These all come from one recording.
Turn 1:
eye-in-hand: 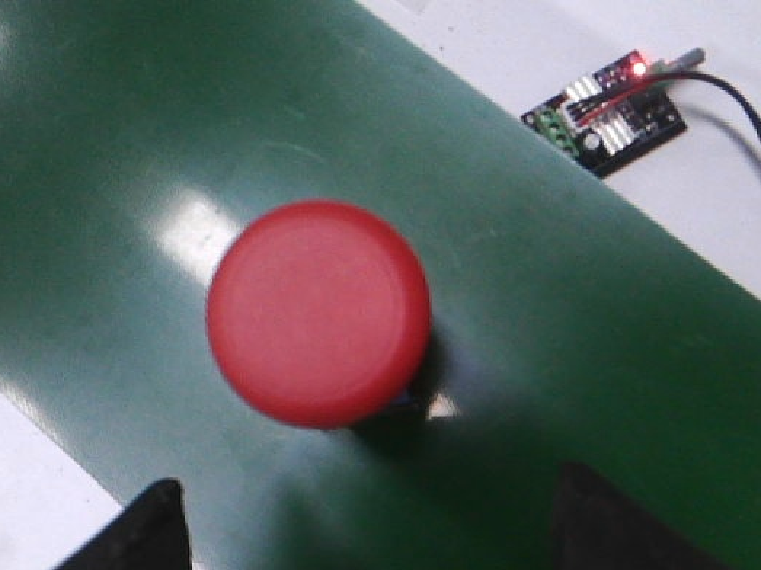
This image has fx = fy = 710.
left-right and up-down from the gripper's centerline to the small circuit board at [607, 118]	8.2 cm to the right; 5.2 cm up
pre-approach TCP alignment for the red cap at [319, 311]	1.0 cm to the left; 3.3 cm up
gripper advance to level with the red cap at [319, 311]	1.3 cm
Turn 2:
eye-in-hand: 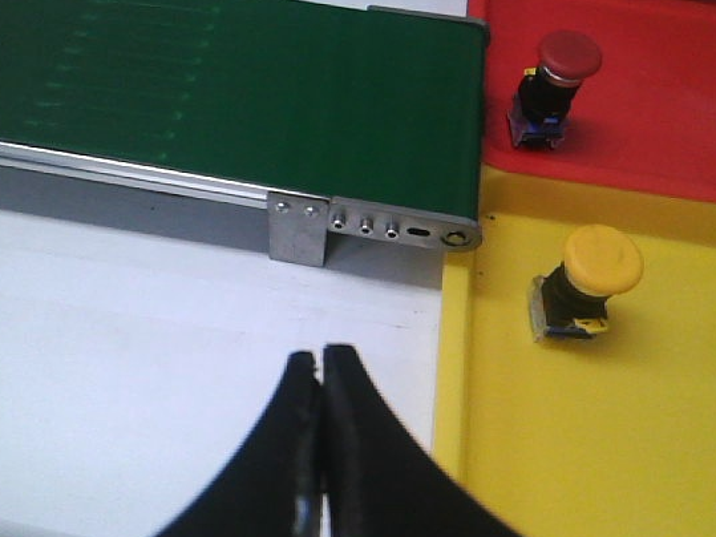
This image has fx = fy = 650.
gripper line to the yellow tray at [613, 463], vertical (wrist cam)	16.4 cm down
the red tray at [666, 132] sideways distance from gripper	24.1 cm to the right
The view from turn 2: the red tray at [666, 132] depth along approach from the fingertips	36.1 cm
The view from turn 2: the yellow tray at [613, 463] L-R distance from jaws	14.8 cm to the right
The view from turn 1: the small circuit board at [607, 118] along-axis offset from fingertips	16.6 cm
